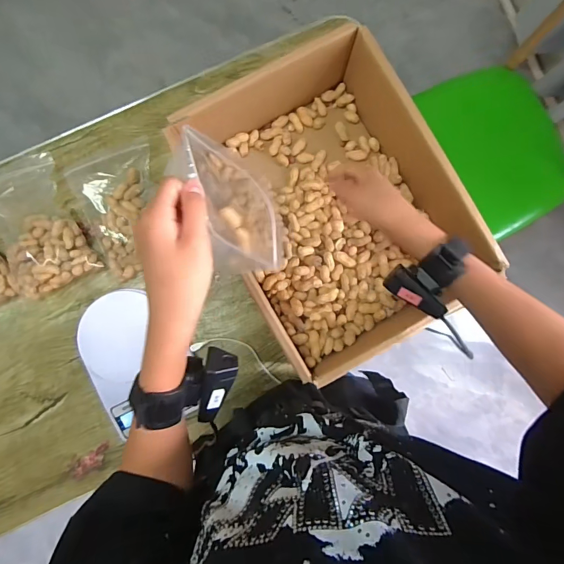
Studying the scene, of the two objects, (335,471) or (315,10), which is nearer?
(335,471)

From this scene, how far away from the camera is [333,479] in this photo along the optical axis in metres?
0.262

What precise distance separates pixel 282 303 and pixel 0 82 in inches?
55.82

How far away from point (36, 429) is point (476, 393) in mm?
1334

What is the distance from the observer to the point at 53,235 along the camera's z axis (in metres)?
0.586

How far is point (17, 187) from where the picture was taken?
1.978 feet

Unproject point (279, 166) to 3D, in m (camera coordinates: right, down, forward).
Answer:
(-0.004, -0.186, 0.622)

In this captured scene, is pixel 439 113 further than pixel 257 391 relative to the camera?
Yes

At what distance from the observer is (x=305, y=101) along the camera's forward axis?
0.624 metres

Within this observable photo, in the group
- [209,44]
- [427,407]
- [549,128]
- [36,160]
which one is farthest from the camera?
[209,44]

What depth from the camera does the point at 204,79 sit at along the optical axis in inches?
25.83

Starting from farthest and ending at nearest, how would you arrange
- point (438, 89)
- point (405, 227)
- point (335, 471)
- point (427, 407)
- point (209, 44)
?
point (209, 44), point (427, 407), point (438, 89), point (405, 227), point (335, 471)

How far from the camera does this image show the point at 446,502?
24.3cm

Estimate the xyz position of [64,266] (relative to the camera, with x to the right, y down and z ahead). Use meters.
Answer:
(-0.334, -0.023, 0.593)

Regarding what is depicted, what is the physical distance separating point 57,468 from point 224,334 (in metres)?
0.342

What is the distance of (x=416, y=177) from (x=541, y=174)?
671 millimetres

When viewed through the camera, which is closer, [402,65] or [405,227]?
[405,227]

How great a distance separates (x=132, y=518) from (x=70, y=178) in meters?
0.512

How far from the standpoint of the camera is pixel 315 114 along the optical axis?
2.071 feet

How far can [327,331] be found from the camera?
551 millimetres

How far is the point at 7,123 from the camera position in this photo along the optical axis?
1.344 metres

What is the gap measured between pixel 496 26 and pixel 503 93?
0.607 m

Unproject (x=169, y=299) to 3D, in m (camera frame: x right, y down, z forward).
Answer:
(-0.086, 0.013, 0.297)
